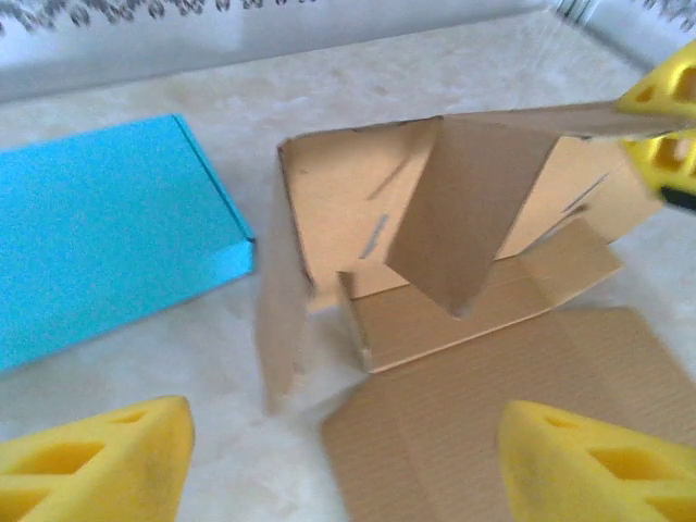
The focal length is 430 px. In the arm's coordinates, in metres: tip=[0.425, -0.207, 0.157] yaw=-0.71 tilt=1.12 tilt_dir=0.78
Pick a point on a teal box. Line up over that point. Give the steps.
Teal box: pixel (122, 225)
Spot straight below the gripper: (291, 512)
Gap right in the picture ≈ -0.112 m
Gap up in the picture ≈ 0.135 m
Picture right, in the arm's axes = (cos(yaw), sin(yaw)) = (cos(-0.71), sin(-0.71)) = (0.758, -0.652)
Picture up, in the arm's axes = (-sin(yaw), cos(yaw)) = (0.652, 0.758)
Move = gap right × picture right + gap up × picture up = -0.112 × (0.758, -0.652) + 0.135 × (0.652, 0.758) = (0.003, 0.175) m
Goal = tip + move = (0.425, -0.207) + (0.003, 0.175) = (0.428, -0.032) m
Distance to move = √(0.003² + 0.175²) = 0.175 m
Lined up before moving (within 0.02 m)? 0.175 ≥ 0.02, so no
